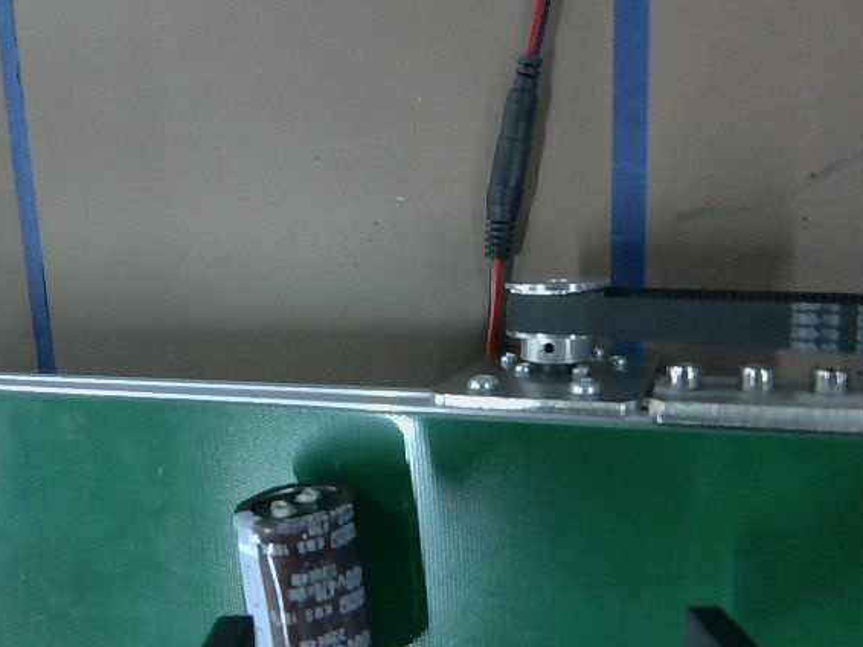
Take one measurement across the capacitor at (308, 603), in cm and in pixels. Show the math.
Real size ≈ 2.8 cm
Endpoints: (249, 612), (365, 596)
Size in pixels = √((365 - 249)² + (612 - 596)²) = 117 px
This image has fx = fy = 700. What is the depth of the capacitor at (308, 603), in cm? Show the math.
Depth = focal length · real size / size in pixels = 700 · 2.8 / 117 = 16.8 cm
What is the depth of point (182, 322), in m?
0.276
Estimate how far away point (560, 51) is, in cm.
21.0
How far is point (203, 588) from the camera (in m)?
0.213
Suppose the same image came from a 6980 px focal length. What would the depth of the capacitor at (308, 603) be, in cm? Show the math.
Depth = focal length · real size / size in pixels = 6980 · 2.8 / 117 = 167.0 cm
